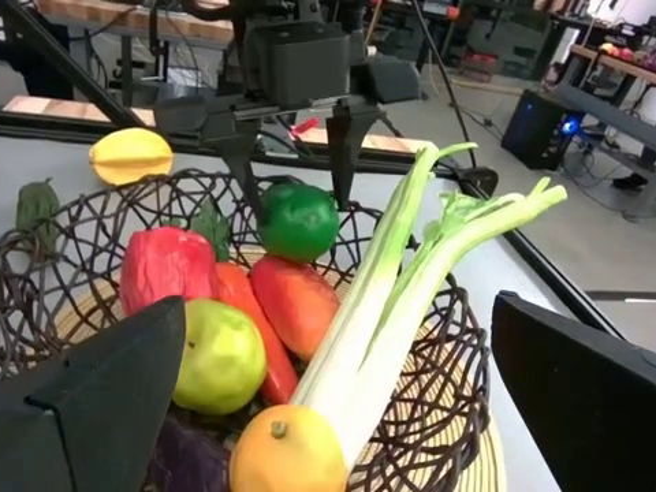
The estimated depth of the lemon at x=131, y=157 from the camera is 513 millimeters.
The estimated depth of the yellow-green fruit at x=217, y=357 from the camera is 266 millimeters.
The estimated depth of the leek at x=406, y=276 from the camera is 325 millimeters.
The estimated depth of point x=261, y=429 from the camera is 207 millimeters.
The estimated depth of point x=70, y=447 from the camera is 60 millimeters.
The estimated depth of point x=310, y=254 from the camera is 343 millimeters.
